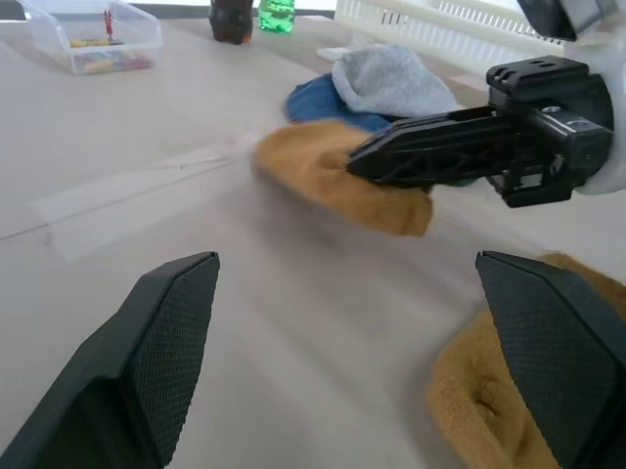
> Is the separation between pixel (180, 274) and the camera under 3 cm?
nope
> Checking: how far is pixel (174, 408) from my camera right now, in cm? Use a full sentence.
The distance between the lens and pixel (174, 408) is 7.1 cm.
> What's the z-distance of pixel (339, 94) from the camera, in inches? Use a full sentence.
The estimated depth of pixel (339, 94) from the camera is 15.1 in.
